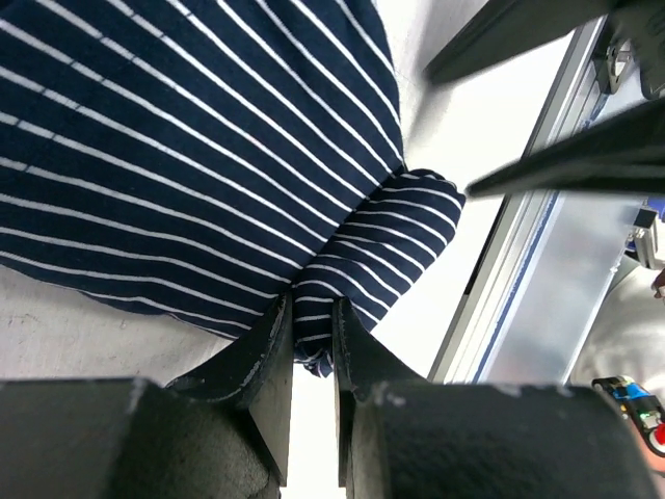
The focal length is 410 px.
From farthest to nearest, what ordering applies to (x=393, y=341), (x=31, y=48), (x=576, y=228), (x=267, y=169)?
1. (x=576, y=228)
2. (x=393, y=341)
3. (x=267, y=169)
4. (x=31, y=48)

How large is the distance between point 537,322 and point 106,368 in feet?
1.493

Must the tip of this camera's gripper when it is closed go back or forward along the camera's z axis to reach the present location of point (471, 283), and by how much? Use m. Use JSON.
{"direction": "forward", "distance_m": 0.164}

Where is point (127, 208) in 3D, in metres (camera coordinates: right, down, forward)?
(-0.049, -0.011, 0.098)

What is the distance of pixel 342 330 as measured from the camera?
10.6 centimetres

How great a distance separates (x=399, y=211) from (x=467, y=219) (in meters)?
0.116

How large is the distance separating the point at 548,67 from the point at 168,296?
26.7cm

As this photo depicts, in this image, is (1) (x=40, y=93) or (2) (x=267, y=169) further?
(2) (x=267, y=169)

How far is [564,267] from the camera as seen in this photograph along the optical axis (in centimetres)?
46.2

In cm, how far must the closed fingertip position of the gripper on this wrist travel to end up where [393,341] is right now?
10.1

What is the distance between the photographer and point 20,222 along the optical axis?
0.085 meters

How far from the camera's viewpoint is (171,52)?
0.298 ft

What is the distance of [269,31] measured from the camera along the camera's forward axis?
10.1 cm

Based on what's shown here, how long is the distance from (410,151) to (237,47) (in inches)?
4.16

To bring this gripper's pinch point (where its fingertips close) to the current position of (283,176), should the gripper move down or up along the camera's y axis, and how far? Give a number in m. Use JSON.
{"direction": "up", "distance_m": 0.041}

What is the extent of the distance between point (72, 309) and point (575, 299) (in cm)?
62.0

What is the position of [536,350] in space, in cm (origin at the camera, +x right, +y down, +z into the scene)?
(25.7, 12.0, 50.5)

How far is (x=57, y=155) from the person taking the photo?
8.5 cm

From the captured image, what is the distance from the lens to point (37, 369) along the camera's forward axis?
106 millimetres

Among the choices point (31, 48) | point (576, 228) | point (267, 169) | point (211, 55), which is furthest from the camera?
point (576, 228)

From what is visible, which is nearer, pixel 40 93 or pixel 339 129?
pixel 40 93

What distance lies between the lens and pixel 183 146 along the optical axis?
0.328ft

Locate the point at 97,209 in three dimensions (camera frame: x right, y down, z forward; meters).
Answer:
(-0.054, -0.010, 0.094)

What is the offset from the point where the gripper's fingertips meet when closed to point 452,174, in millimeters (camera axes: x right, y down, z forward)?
(70, -60, 69)

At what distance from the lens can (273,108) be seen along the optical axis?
0.370ft

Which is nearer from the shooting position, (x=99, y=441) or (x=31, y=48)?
(x=99, y=441)

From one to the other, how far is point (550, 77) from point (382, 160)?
0.191 meters
